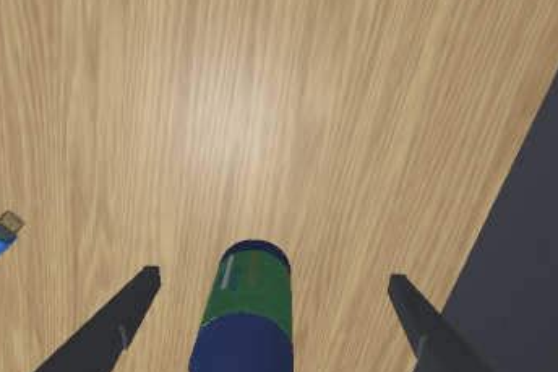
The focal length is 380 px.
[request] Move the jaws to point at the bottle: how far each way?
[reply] Left 13 mm / down 45 mm
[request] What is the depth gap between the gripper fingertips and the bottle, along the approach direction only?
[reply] 9 mm
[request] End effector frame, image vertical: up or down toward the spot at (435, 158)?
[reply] Up
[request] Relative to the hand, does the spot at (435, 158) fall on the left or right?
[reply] Right
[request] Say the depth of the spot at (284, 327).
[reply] 180 mm
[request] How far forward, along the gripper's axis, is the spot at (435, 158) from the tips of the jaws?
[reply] 110 mm
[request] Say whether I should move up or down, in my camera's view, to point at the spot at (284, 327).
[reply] Down
